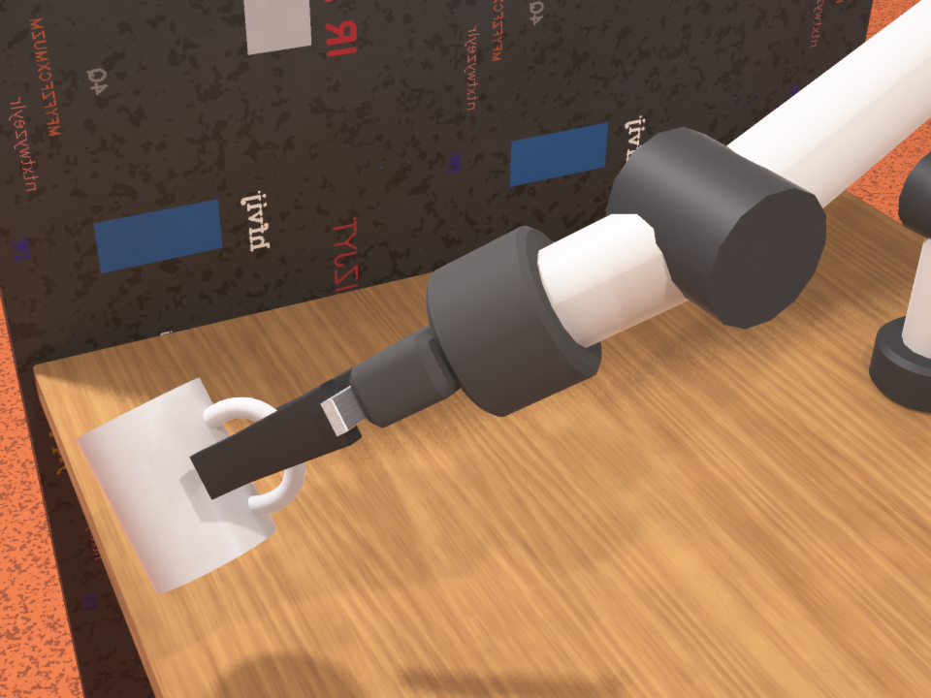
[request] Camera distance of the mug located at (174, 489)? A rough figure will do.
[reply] 61 centimetres.
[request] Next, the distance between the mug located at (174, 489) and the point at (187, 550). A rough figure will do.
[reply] 3 centimetres.
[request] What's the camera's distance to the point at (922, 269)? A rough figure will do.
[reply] 87 centimetres.
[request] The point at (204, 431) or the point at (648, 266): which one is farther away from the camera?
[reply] The point at (204, 431).
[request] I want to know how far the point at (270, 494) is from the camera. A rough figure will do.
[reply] 62 centimetres.
